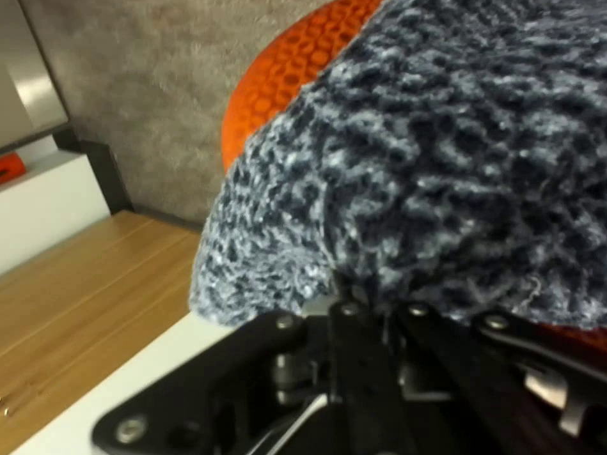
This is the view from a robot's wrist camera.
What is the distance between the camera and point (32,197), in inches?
~93.9 inches.

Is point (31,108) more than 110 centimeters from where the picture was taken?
Yes.

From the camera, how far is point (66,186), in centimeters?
~252.4 centimeters.

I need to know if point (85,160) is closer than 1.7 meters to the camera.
No.

